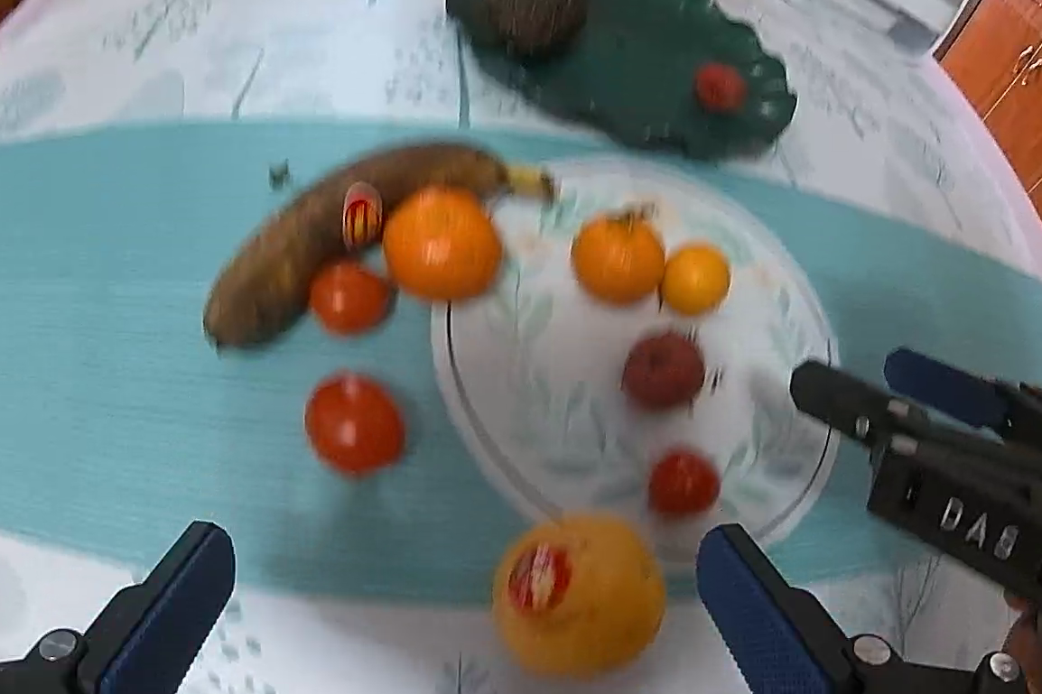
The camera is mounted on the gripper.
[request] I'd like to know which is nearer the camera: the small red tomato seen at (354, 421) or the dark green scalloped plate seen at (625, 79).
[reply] the small red tomato
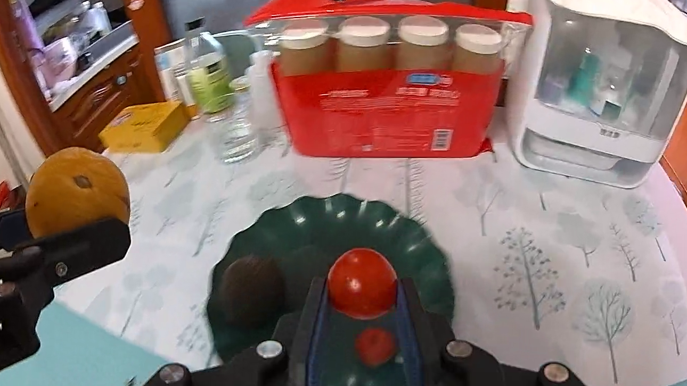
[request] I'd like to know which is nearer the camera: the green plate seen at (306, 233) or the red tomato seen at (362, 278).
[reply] the red tomato
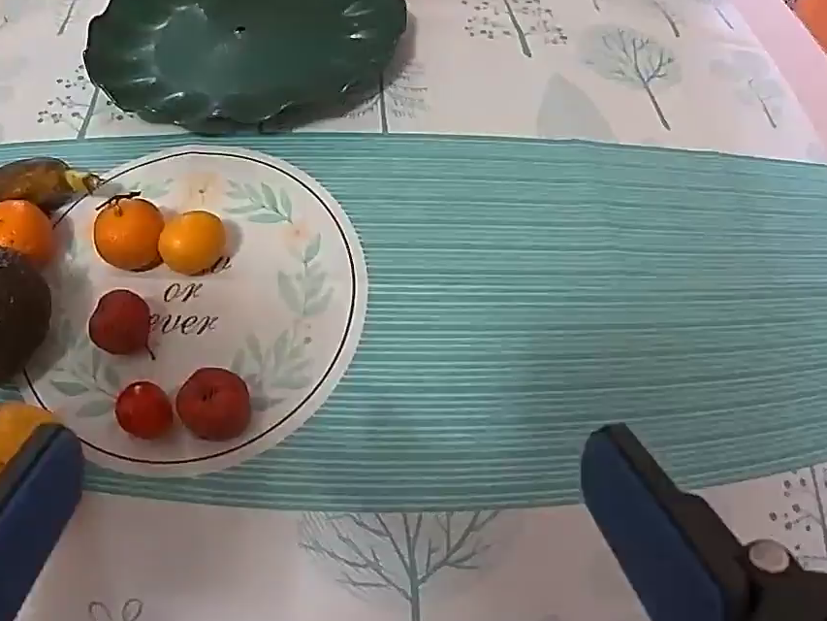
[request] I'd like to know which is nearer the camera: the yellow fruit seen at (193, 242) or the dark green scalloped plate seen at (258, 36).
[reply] the yellow fruit
